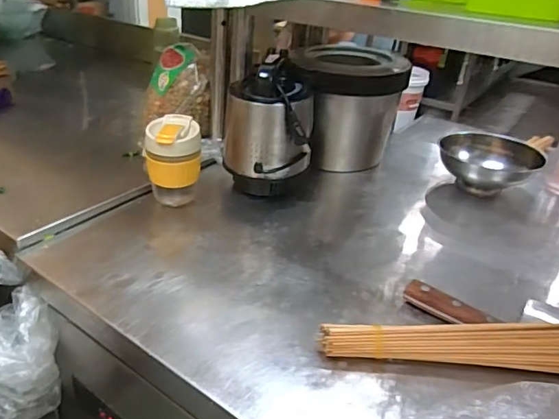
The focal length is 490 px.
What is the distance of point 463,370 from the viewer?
518mm

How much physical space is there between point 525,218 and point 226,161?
0.530 metres

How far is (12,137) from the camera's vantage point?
970 millimetres

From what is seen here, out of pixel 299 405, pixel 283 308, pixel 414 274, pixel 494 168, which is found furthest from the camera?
pixel 494 168

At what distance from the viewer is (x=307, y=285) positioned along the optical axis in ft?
2.011

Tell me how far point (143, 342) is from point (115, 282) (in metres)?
0.113

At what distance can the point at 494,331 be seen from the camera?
0.518 m

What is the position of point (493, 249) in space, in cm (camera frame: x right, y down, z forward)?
(31.5, 6.2, 76.3)

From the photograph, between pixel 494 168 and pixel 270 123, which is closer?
pixel 270 123

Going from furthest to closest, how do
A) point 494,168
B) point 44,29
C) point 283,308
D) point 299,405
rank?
point 44,29 > point 494,168 > point 283,308 > point 299,405

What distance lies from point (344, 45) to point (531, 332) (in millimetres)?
654

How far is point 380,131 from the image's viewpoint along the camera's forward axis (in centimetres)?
92.8

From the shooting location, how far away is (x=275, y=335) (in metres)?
0.532

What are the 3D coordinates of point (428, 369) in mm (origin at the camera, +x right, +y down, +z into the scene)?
(152, 167, 515)

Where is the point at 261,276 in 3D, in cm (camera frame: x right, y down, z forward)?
(-2.4, 8.6, 62.2)

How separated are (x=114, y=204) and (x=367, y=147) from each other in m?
0.473

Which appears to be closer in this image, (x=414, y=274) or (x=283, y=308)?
(x=283, y=308)

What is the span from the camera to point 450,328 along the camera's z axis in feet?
1.693

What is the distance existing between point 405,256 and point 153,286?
34.5 centimetres

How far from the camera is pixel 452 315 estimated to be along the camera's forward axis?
569 millimetres

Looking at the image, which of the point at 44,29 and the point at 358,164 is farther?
the point at 44,29

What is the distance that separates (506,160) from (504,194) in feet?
0.222

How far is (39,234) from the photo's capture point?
0.652 meters
